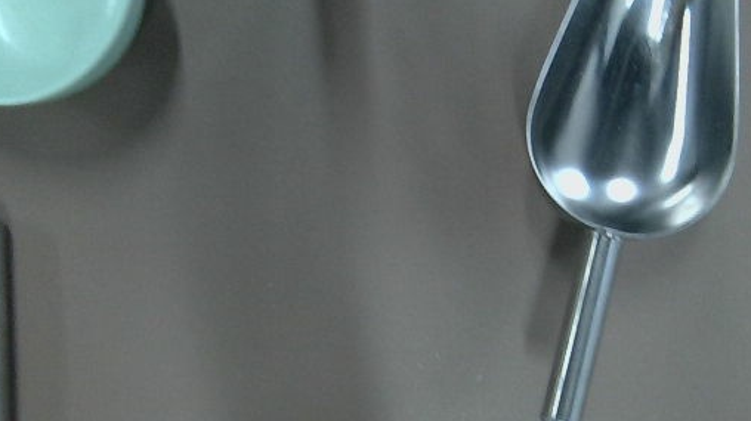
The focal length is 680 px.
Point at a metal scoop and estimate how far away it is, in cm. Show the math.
Position in the image: (633, 110)
Edges: (543, 185), (715, 202)
Span in pixels = sqrt((715 - 543)**2 + (202 - 185)**2) = 173 px
Actual span ~ 7.9 cm
Distance = focal length * actual span / span in pixels = 680 * 7.9 / 173 = 31.1 cm
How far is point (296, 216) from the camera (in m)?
0.38
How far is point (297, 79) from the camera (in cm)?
37.0
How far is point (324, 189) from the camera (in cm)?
37.4
